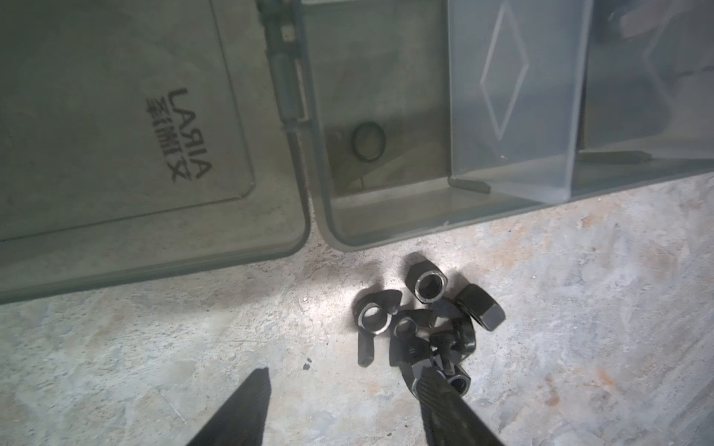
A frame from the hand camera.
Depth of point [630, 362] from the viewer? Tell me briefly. The camera is separated from point [630, 362] by 18cm.
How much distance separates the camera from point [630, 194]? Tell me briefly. The distance between the lens and point [630, 194] is 14cm.
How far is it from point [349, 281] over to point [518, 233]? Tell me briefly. The straight-line distance between point [349, 281] and point [518, 233] is 10cm.
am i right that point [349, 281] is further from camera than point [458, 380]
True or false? False.
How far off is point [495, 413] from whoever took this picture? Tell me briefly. In this image, the depth of point [495, 413] is roughly 17cm.
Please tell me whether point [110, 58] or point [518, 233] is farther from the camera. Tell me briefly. Out of point [110, 58] and point [518, 233], the one further from the camera is point [518, 233].
